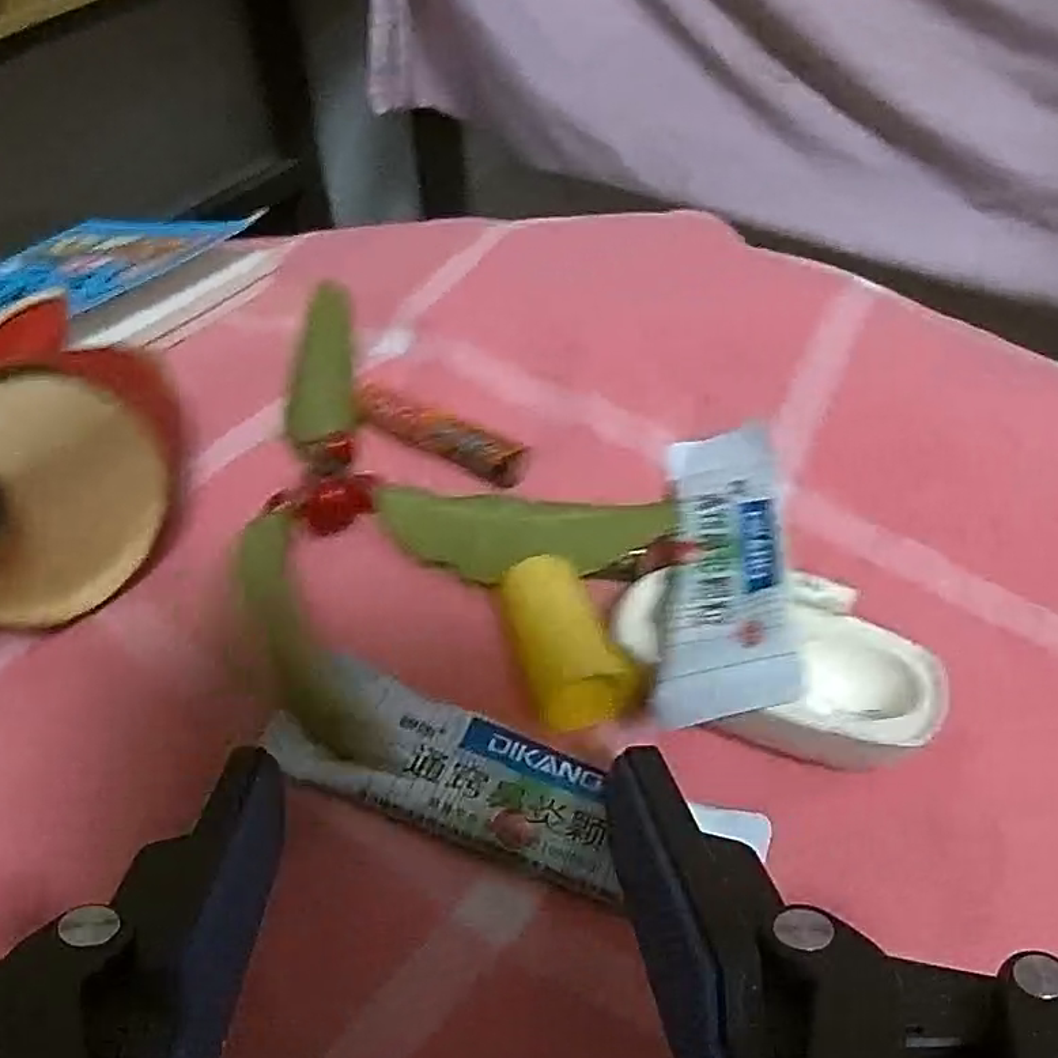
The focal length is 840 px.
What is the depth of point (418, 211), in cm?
121.6
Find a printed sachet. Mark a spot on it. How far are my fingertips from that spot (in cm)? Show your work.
Where the fingertips would meet: pixel (437, 782), depth ≈ 12.9 cm
Printed sachet: pixel (510, 801), depth ≈ 11.4 cm
Forward = object depth − fingertip depth = 11.4 − 12.9 = -1.5 cm
Right of the fingertips ≈ 1.0 cm
Down from the fingertips ≈ -0.1 cm
Total distance = √(forward² + right² + down²) = √((-1.5)² + 1.0² + (-0.1)²) = 1.8 cm
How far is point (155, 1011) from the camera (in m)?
0.066
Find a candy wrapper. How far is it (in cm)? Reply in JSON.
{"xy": [442, 434], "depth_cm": 17.9}
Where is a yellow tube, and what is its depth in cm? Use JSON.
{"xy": [565, 658], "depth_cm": 13.0}
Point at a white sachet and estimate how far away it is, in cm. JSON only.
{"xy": [728, 584], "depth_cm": 13.2}
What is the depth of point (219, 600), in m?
0.156
